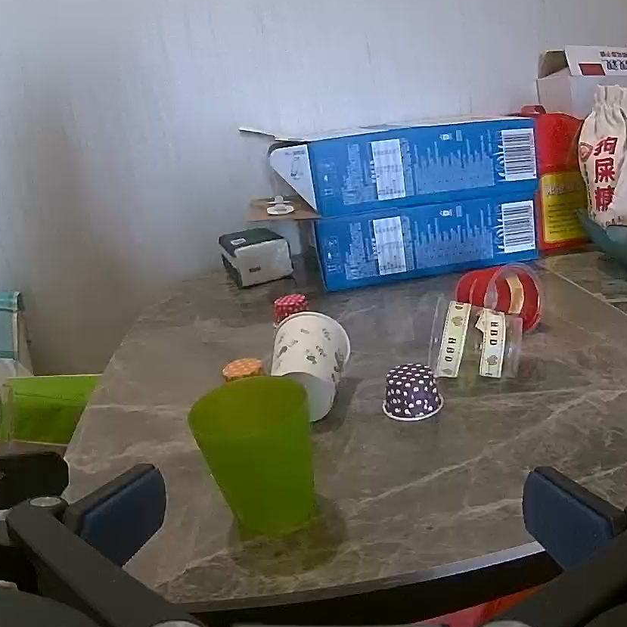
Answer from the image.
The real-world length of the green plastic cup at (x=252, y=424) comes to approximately 0.102 metres.
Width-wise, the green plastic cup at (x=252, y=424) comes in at 0.064 metres.
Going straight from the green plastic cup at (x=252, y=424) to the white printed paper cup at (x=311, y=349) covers 0.138 metres.
